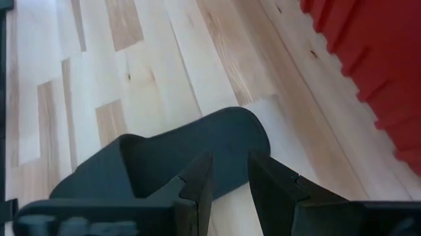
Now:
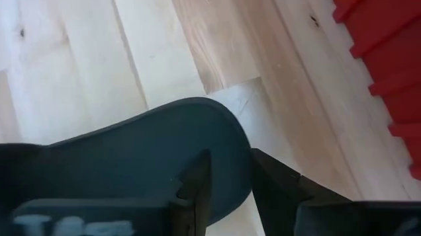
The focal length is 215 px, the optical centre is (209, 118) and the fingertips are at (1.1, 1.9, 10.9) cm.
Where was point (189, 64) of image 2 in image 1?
[228, 87]
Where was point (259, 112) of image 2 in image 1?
[276, 118]
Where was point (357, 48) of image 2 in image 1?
[344, 69]
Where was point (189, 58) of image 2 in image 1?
[228, 84]
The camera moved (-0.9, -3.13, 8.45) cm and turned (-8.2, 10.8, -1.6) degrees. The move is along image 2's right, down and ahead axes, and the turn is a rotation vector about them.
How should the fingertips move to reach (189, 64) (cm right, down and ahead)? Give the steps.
Same point in image 1: (228, 87)
Lens distortion: small
Without the rotation = (228, 87) rotated by (8.2, -10.8, 1.6) degrees = (189, 55)
Parallax in y = 55 - 64 = -9 px, too small to triangulate
Depth by eye: about 16.9 cm
Right of the camera = (x - centre x) * depth / focal length = (189 - 209) * 16.9 / 215 = -1.6 cm
Down from the camera = (y - centre y) * depth / focal length = (64 - 118) * 16.9 / 215 = -4.2 cm
Offset = (right, down, depth) - fingertips = (-1.6, -4.2, 16.9) - (1.1, 1.9, 10.9) = (-2.7, -6.1, 6.0) cm
Would closing now pinch that exact spot? no
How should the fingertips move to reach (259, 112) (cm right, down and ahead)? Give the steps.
Same point in image 1: (276, 118)
Lens distortion: small
Without the rotation = (276, 118) rotated by (8.2, -10.8, 1.6) degrees = (234, 89)
Parallax in x = 234 - 259 = -25 px
Pixels from centre = 234 - 209 = 25 px
Depth = (focal length * move right - pixels from centre * move ahead) / parallax = (215 * (-0.9) - 25 * 8.45) / (-25) = (-193.5 - 211.25) / (-25) = -404.75 / (-25) = 16.2 cm
Right of the camera = (x - centre x) * depth / focal length = (259 - 209) * 16.2 / 215 = 3.8 cm
Down from the camera = (y - centre y) * depth / focal length = (112 - 118) * 16.2 / 215 = -0.5 cm
Offset = (right, down, depth) - fingertips = (3.8, -0.5, 16.2) - (1.1, 1.9, 10.9) = (2.7, -2.4, 5.3) cm
Would closing now pinch that exact spot? no
